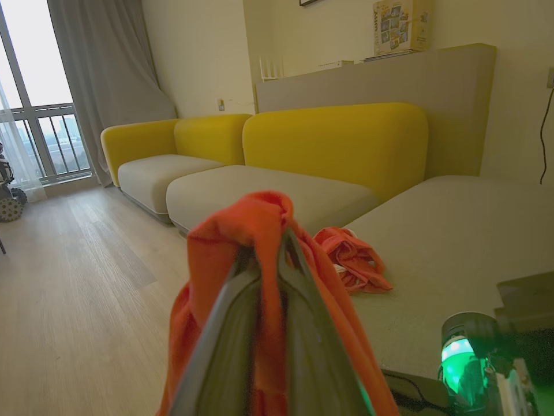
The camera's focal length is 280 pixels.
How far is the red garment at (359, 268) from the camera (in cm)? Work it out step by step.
Physical size ≈ 14.6 cm
Opposite edges: (333, 227), (375, 292)
Apparent size = √((375 − 333)² + (292 − 227)²) = 77 px
Distance = focal length × physical size ÷ apparent size = 280 × 14.6 ÷ 77 = 53.1 cm
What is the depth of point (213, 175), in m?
1.624
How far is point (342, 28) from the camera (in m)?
1.887
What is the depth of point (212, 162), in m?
2.044
